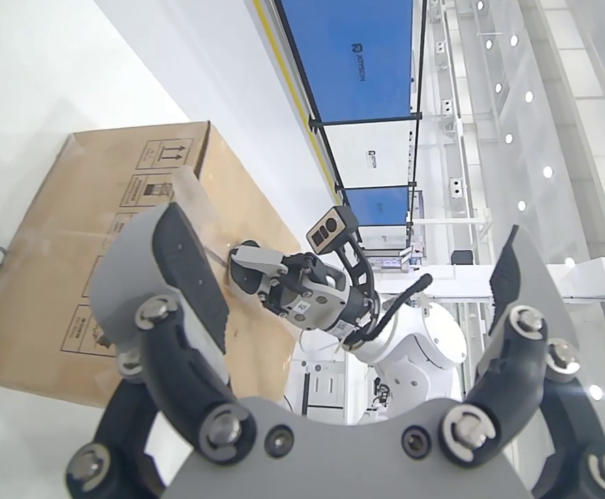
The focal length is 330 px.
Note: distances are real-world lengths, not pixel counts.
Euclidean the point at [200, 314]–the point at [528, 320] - 84 millimetres
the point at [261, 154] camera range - 2257 millimetres
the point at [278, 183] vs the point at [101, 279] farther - the point at [278, 183]
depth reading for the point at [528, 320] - 73 millimetres
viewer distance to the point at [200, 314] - 95 millimetres
